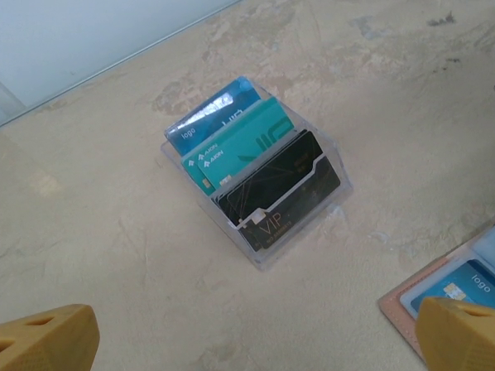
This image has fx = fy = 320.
Input: Assuming the blue card seen at <470, 283> does not move, does the gripper need to slide leftward to line up with it? Yes or no?
Output: no
Input: From the camera's view, does the blue card seen at <470, 283> sit to the right or to the left of the teal credit card seen at <247, 137>?
Output: right
Input: To get to the teal credit card seen at <247, 137>, does the blue card seen at <470, 283> need to travel up or down in the frame?
Output: up
Input: Is 0.09 metres of forward travel enough to carry the fingertips beyond the point where they line up with the teal credit card seen at <247, 137>? Yes or no?
Output: no
